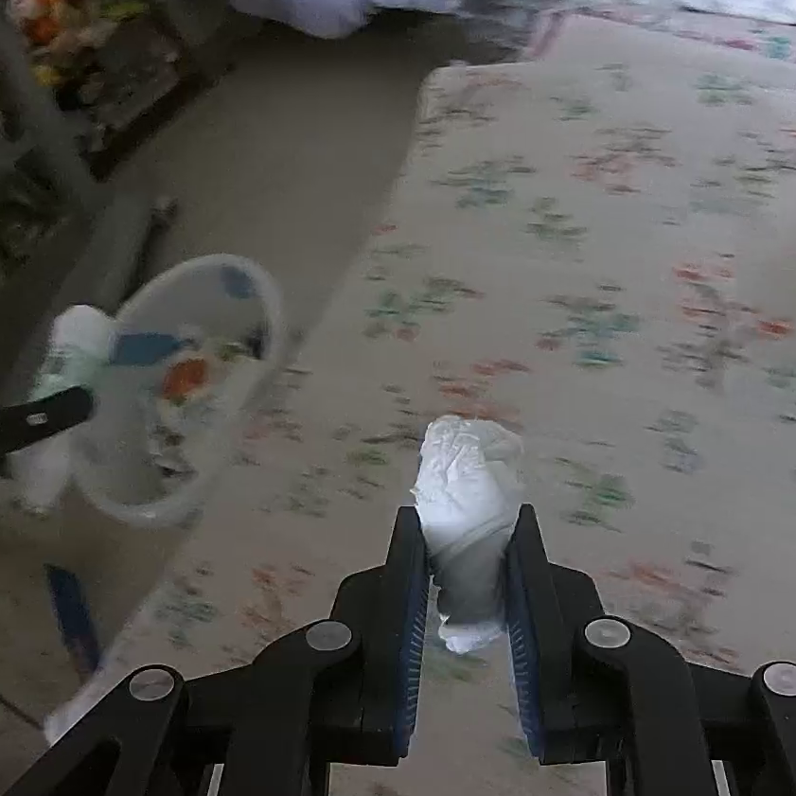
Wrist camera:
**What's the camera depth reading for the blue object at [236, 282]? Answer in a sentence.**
It's 37 cm away.

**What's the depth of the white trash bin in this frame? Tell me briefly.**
Depth: 39 cm.

